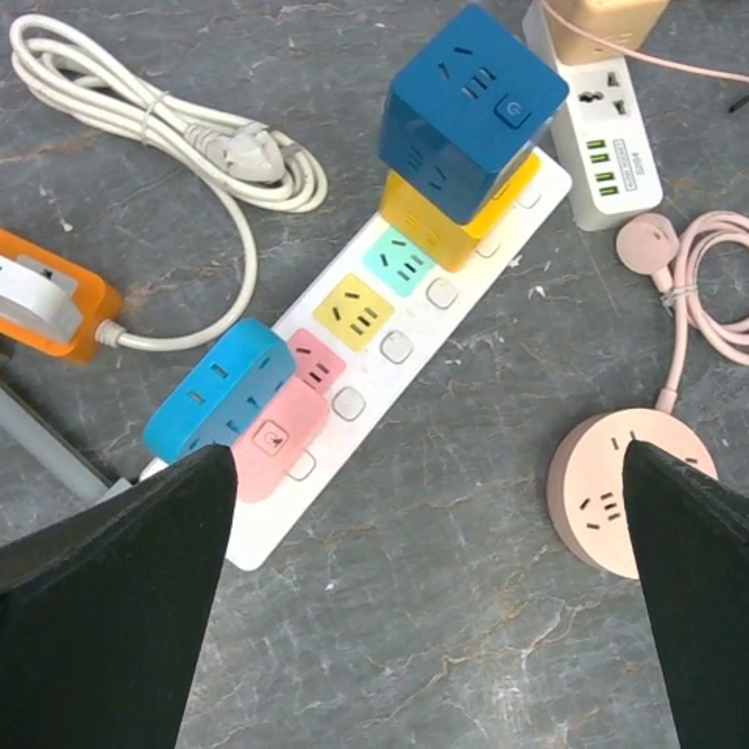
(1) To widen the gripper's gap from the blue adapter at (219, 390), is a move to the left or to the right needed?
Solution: right
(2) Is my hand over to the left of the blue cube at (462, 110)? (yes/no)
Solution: yes
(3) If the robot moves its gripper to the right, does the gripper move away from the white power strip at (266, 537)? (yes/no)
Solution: yes
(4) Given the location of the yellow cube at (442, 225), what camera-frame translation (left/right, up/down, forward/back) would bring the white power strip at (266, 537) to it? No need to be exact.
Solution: right 9 centimeters; up 16 centimeters; back 1 centimeter
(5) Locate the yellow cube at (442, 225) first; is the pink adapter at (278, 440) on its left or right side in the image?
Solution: left
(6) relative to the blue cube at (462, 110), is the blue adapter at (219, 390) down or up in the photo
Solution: down
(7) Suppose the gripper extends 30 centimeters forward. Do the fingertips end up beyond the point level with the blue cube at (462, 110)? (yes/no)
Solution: yes
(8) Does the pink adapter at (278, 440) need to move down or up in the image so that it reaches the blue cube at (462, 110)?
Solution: up
